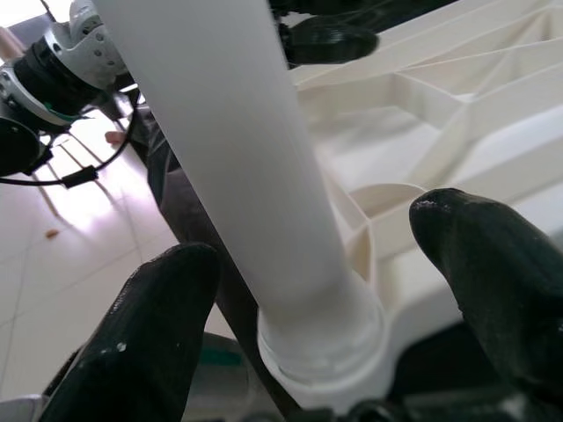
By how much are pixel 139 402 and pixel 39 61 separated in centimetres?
30.0

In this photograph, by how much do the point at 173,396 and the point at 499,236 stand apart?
0.070 metres

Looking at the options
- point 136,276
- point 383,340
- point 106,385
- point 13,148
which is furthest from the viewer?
point 13,148

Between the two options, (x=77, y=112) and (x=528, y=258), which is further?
(x=77, y=112)

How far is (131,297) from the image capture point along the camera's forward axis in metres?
0.071

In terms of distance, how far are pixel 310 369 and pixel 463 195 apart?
0.258 feet

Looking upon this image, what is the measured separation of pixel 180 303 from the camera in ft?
0.254

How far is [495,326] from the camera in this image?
7.0 centimetres

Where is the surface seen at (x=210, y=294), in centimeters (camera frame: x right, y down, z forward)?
(-2.0, 2.5, 9.9)

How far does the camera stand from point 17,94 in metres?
0.274

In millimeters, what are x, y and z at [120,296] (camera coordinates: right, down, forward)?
(-35, 20, 77)

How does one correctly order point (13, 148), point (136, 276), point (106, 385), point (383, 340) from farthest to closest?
point (13, 148) > point (383, 340) > point (136, 276) > point (106, 385)

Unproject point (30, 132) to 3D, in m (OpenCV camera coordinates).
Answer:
(-0.201, -0.059, 0.282)

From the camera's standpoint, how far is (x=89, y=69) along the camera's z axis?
0.279m

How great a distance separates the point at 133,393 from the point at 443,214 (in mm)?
76

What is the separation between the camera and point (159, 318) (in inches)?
2.68

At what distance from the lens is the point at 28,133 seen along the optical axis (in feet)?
0.923

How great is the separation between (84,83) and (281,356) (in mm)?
274

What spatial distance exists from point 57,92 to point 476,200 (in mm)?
315

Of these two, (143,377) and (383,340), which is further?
(383,340)

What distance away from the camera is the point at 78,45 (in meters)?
0.265

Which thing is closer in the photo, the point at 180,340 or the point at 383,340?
the point at 180,340

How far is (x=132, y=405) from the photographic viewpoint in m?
0.061
